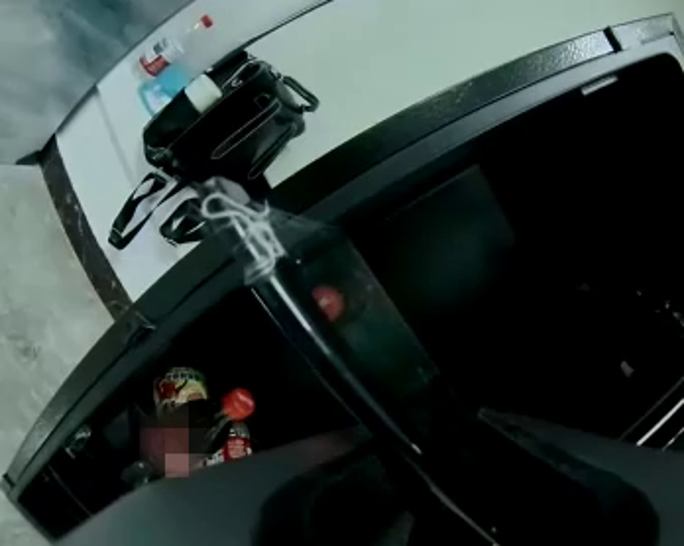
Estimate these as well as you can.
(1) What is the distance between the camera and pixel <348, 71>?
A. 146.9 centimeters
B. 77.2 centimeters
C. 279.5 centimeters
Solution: B
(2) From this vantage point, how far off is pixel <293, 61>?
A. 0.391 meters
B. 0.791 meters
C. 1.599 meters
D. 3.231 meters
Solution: B
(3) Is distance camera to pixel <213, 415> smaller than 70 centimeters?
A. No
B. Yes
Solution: B
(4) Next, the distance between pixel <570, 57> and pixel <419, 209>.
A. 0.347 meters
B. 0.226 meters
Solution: A
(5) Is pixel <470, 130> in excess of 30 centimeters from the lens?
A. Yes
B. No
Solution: B
